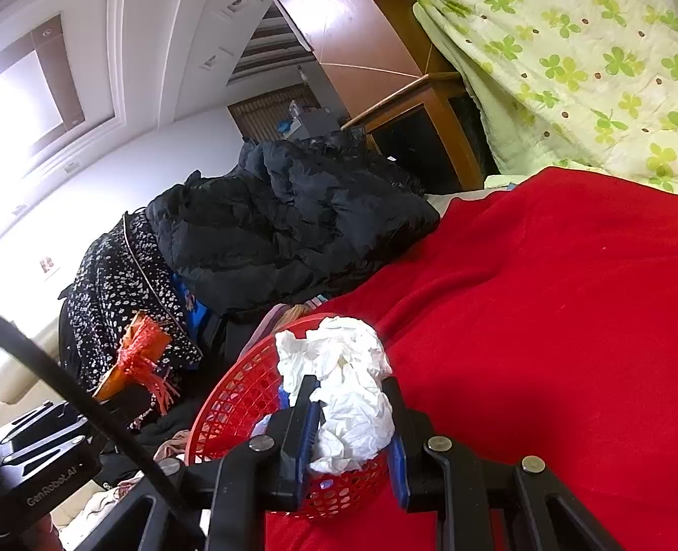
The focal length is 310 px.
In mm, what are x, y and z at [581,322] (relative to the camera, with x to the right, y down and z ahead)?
(297, 50, 296)

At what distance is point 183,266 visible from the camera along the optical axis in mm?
561

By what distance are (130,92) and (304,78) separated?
2769 mm

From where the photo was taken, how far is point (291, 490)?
0.209 ft

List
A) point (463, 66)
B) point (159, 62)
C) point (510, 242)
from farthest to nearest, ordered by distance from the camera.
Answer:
point (159, 62) → point (463, 66) → point (510, 242)

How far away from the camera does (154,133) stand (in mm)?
3551

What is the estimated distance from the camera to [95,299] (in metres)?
0.531

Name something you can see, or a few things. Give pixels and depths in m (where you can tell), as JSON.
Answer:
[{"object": "red blanket", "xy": [568, 309], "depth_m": 0.327}, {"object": "white tissue wad", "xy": [346, 390], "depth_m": 0.098}, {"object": "orange wrapper", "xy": [139, 354], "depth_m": 0.157}, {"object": "red basket", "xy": [235, 405], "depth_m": 0.361}, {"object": "black jacket", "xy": [301, 217], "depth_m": 0.713}, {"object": "quilt", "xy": [594, 43]}]

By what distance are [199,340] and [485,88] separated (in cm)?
106.9

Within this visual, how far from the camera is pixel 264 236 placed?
0.669 m

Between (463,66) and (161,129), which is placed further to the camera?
(161,129)

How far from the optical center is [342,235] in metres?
0.635

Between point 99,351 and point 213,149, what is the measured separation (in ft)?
13.759

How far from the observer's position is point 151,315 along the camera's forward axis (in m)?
0.514

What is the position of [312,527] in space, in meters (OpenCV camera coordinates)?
(-0.031, 0.271, 0.258)

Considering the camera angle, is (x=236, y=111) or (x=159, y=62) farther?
(x=236, y=111)

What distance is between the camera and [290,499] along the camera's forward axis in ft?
0.204

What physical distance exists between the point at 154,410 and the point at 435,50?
128.8cm
